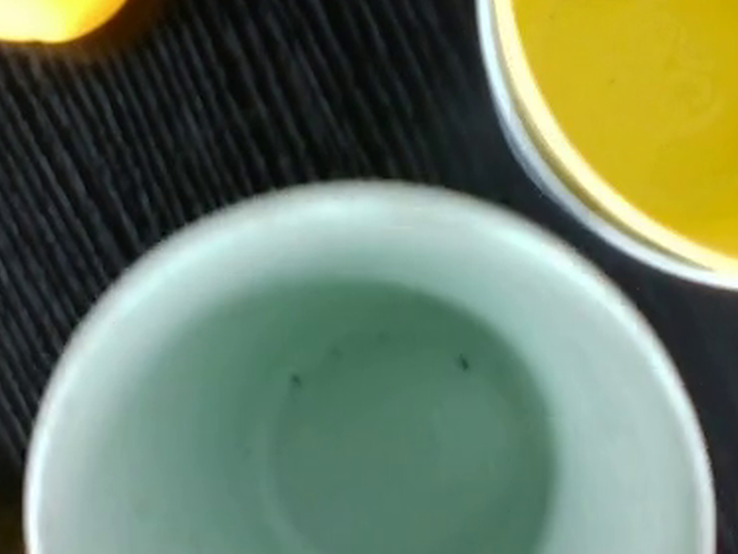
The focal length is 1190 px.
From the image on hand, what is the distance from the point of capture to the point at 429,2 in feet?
0.780

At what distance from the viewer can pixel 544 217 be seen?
0.784 ft

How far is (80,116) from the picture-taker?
23.8cm

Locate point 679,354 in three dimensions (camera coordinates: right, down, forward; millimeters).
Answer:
(61, 16, 242)

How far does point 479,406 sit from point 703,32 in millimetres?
82

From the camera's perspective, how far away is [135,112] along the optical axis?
0.238 metres

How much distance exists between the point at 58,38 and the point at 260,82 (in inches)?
1.55

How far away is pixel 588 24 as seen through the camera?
23.4 centimetres

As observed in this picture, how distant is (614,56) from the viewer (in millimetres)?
234

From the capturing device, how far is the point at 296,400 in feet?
0.770

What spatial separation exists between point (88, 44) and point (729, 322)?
13.8 centimetres

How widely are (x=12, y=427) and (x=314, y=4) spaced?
0.342 ft

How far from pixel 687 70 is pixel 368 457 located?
0.315 ft

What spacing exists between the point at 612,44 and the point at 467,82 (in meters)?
0.028

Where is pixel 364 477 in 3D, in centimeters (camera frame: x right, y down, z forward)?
(-0.1, 4.0, 23.5)

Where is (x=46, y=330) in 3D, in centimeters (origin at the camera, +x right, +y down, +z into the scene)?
(-6.5, 1.1, 24.0)

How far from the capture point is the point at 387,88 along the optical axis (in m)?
0.238

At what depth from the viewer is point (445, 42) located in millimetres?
238
